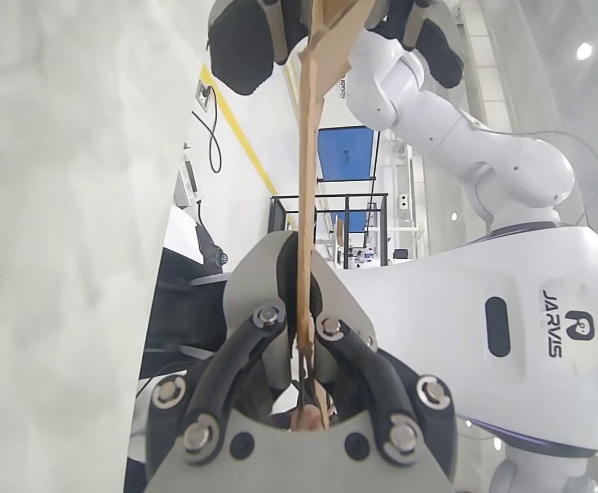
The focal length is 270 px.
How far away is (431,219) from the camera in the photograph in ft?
15.791

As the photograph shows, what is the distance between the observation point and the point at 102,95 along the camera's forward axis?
245mm

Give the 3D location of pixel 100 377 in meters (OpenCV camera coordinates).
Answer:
(-0.183, 0.121, 0.239)

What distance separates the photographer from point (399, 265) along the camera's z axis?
0.439 metres

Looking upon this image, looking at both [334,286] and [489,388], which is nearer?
[334,286]

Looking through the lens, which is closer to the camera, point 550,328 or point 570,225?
point 550,328

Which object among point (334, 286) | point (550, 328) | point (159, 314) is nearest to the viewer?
point (334, 286)

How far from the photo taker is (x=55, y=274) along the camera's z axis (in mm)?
203

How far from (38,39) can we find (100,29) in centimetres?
7.0

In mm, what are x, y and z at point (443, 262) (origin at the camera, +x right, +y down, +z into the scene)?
(211, 22, 387)

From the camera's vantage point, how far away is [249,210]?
213.7 cm

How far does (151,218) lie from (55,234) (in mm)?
114

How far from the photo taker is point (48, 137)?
0.197 metres

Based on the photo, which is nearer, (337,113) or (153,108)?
(153,108)

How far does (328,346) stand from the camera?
8.3 centimetres

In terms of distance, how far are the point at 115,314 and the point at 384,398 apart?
0.282m

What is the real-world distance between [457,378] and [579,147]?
4.759 metres

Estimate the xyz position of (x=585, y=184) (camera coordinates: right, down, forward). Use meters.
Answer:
(3.680, -0.811, 3.188)

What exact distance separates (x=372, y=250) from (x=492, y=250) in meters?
3.184

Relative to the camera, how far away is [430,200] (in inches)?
191.30

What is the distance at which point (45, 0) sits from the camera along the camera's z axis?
7.22 inches

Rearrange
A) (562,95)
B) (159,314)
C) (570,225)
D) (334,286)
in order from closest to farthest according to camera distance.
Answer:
(334,286), (570,225), (159,314), (562,95)

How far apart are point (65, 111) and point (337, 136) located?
13.709ft
